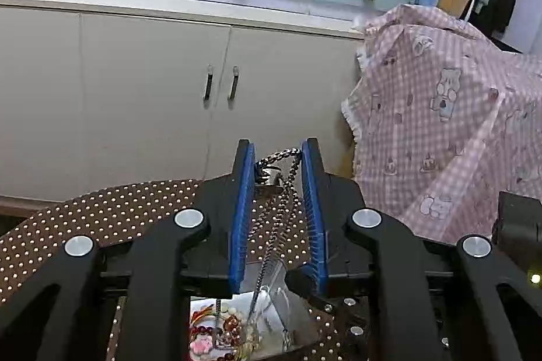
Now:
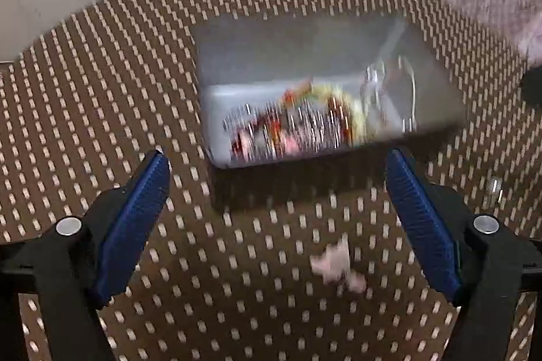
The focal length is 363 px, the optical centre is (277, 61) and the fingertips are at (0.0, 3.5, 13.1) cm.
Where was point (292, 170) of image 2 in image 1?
out of view
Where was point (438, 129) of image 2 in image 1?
[306, 345]
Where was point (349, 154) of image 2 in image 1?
out of view
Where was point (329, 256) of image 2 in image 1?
out of view
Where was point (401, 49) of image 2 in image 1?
[280, 283]
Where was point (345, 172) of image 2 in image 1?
out of view
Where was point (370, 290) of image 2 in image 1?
out of view
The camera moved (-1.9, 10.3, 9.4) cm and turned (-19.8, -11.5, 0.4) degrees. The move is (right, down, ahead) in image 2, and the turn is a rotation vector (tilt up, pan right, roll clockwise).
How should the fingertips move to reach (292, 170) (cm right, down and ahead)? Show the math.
Match in image 1: out of view, so can't triangulate
Estimated depth ~ 16.4 cm
Right of the camera ~ 0.7 cm
Down from the camera ~ 5.1 cm
Offset = (right, down, depth) - fingertips = (0.7, 5.1, 16.4) - (0.0, 3.5, 13.1) = (0.7, 1.6, 3.3) cm
Would closing now pinch that exact spot? no
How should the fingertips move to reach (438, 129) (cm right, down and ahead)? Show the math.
Match in image 1: (306, 345)
Lens distortion: too large to triangulate
Estimated depth ~ 17.3 cm
Right of the camera ~ 8.4 cm
Down from the camera ~ 3.5 cm
Offset = (right, down, depth) - fingertips = (8.4, 3.5, 17.3) - (0.0, 3.5, 13.1) = (8.4, 0.0, 4.2) cm
Would closing now pinch that exact spot? no
